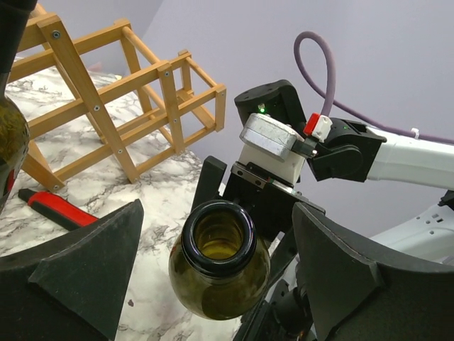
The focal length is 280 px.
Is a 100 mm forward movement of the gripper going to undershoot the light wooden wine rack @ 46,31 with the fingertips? yes
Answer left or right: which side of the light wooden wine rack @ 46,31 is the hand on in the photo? right
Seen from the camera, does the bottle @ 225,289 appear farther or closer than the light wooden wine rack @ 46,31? closer
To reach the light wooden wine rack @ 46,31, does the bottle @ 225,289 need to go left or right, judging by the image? left
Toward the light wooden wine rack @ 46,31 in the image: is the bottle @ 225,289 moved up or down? up
